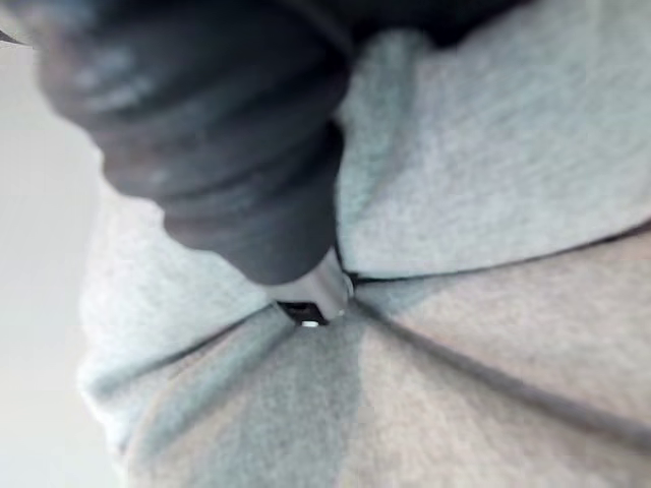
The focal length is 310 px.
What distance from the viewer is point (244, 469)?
0.254ft

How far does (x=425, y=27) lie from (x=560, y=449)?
8.2 centimetres

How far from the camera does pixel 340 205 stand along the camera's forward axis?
7.1cm

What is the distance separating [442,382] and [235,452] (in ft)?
0.174

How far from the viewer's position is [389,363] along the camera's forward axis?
0.255 feet

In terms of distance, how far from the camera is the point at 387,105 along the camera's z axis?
0.087 meters

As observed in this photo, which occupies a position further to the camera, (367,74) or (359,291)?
(359,291)

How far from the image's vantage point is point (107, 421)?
0.336 feet

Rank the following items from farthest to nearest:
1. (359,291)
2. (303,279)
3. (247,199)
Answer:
(359,291) → (303,279) → (247,199)

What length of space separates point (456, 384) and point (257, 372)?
0.171 feet

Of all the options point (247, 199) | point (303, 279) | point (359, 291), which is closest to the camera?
point (247, 199)

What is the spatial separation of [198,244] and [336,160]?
0.032 metres

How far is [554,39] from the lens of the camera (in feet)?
0.244

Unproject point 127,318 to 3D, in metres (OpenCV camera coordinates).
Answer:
(-0.072, 0.024, 0.116)

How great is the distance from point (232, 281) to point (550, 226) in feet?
0.258

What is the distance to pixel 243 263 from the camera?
0.218 ft

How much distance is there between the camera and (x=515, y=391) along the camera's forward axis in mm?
62

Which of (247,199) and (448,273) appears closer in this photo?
(247,199)

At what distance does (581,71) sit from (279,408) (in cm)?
11.7

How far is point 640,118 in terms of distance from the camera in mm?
81

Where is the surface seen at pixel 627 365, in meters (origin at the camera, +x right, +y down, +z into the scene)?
(0.058, 0.020, 0.056)

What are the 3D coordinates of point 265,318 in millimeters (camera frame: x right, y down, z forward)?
(-15, 19, 93)

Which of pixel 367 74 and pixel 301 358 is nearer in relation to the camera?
pixel 367 74
